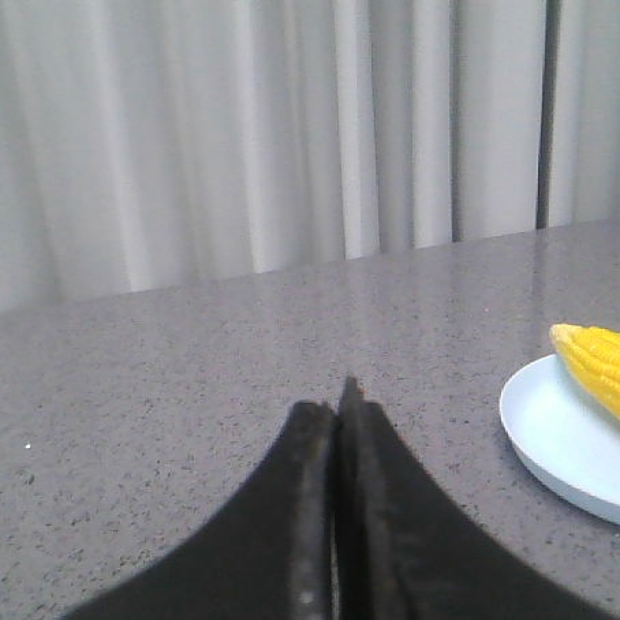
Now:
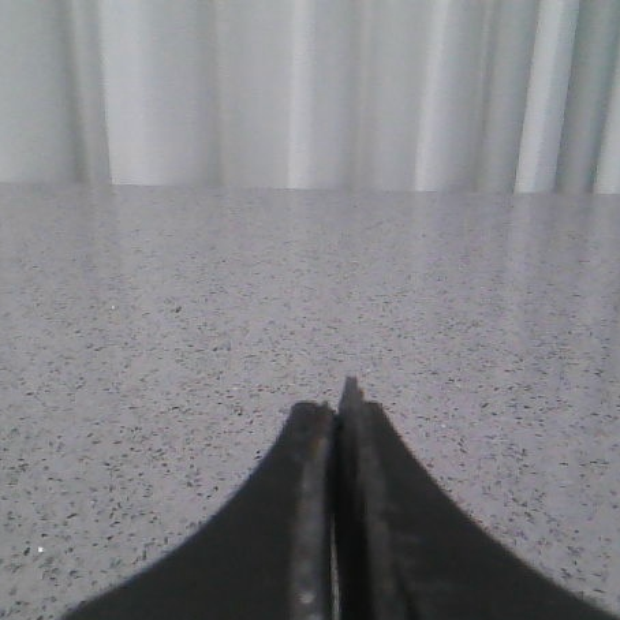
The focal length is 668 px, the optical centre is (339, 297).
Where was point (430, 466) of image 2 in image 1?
hidden
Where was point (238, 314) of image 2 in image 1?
[93, 470]
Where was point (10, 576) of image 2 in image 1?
out of view
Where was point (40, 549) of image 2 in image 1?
out of view
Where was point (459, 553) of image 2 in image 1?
on the gripper
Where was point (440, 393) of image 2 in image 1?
hidden
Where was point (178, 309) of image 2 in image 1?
[32, 476]
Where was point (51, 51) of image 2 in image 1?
out of view
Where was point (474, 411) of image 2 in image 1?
hidden
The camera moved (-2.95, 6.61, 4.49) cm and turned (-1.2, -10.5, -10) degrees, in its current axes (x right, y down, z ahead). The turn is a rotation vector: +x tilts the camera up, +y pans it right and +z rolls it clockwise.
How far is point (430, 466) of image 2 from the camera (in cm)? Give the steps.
Match in image 1: hidden, so can't triangulate
Estimated depth ≈ 26.2 cm
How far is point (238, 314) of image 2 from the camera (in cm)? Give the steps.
Match in image 1: (93, 470)
Lens distortion: small
With the camera's turn undone = (93, 470) rotated by (1.2, 10.5, 10) degrees = (202, 414)
Shift in y = 414 - 314 = 100 px
Pixels from centre = 414 - 297 = 117 px
Depth = (focal length × move down - pixels from centre × move ahead) / shift = (668 × 6.61 - 117 × 4.49) / 100 = (4415.48 - 525.33) / 100 = 3890.15 / 100 = 38.9 cm
